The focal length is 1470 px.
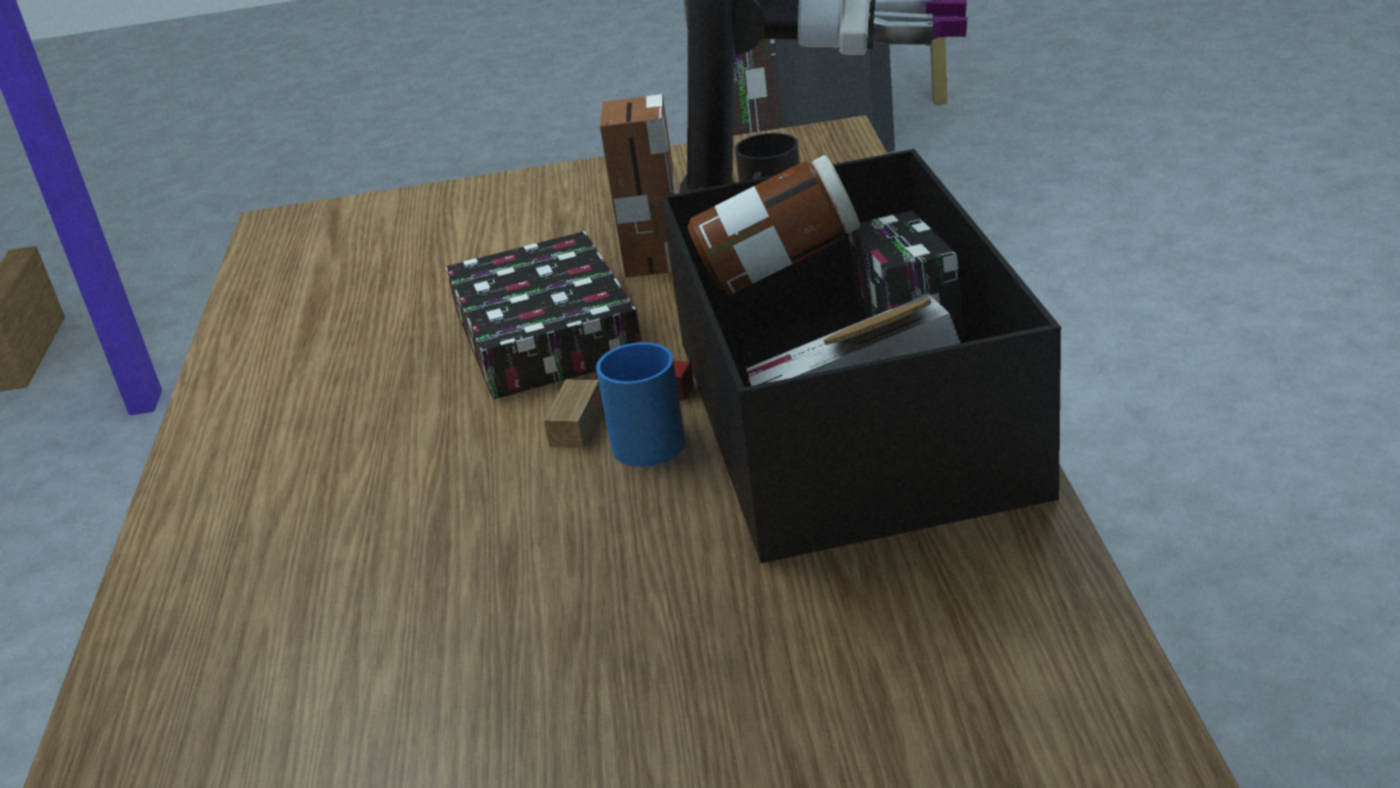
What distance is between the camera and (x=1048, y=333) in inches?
45.55

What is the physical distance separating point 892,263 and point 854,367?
0.19 meters

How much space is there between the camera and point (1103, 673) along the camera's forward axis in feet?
3.51

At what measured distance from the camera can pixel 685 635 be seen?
1159mm

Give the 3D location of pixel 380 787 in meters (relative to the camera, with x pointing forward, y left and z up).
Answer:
(1.061, 0.230, -0.284)

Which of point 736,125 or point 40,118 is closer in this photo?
point 40,118

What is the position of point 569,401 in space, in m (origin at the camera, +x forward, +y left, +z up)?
(1.415, 0.125, -0.007)

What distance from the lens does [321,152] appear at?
4.34 metres

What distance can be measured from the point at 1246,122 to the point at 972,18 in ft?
3.78

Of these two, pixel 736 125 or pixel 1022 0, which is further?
pixel 1022 0

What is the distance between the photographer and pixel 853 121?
1.99 meters

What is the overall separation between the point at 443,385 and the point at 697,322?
0.33 meters

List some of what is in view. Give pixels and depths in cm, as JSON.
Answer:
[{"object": "coaster", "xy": [877, 321], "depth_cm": 121.4}, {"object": "box", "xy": [639, 179], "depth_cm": 161.9}]

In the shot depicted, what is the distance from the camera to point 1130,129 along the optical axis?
3794mm

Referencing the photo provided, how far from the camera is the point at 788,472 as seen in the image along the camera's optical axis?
1180 millimetres

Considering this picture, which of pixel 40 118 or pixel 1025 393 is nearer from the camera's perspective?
pixel 1025 393

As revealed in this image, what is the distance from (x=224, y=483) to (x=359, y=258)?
467 millimetres

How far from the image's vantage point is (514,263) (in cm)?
161.6
